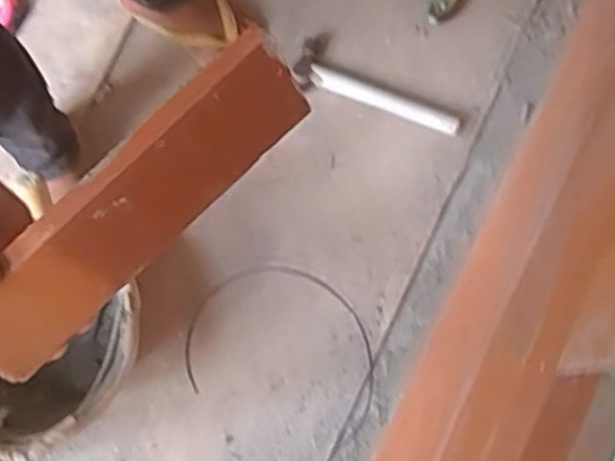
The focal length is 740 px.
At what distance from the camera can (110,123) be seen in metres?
1.063

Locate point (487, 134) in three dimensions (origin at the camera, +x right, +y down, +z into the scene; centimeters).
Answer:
(25.9, -13.9, 106.2)

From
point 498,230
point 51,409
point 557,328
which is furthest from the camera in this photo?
point 498,230

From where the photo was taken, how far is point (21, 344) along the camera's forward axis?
402 millimetres

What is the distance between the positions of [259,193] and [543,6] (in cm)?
52.1

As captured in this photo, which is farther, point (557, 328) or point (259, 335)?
point (259, 335)

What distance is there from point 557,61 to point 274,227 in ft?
1.624

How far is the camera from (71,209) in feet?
1.278

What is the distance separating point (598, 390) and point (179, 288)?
0.750 metres

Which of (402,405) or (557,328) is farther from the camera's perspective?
(402,405)

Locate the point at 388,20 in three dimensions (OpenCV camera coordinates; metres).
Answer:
(0.123, -0.316, 1.104)

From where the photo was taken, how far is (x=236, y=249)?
1010 millimetres

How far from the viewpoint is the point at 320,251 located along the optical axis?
1019mm

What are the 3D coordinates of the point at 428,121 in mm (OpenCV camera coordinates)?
(172, -155, 1050)

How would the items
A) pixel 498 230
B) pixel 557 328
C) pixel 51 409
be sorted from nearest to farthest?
pixel 557 328 < pixel 51 409 < pixel 498 230

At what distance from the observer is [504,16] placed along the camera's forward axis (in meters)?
1.100

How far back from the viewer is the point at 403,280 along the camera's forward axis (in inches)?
40.04

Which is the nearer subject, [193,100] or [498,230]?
[193,100]

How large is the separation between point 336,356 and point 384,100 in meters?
0.370

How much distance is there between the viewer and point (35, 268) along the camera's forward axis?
15.10 inches

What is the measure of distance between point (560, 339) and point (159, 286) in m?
0.697

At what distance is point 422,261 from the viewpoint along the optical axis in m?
1.025

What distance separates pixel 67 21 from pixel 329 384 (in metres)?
0.646
